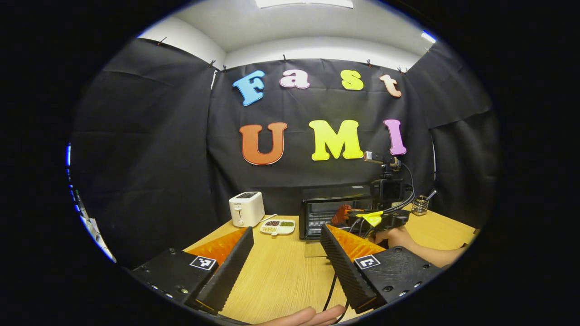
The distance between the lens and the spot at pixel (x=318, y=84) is ninety centimetres.
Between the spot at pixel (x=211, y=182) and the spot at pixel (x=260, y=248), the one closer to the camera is the spot at pixel (x=260, y=248).
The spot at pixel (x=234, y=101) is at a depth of ninety centimetres.
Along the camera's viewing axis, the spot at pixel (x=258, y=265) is thirty-three centimetres out.
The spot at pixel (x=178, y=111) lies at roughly sixty-one centimetres from the camera.
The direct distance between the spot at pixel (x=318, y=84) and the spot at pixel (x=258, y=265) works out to one hundred twenty-one centimetres.
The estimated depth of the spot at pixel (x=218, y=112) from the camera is eighty-five centimetres.
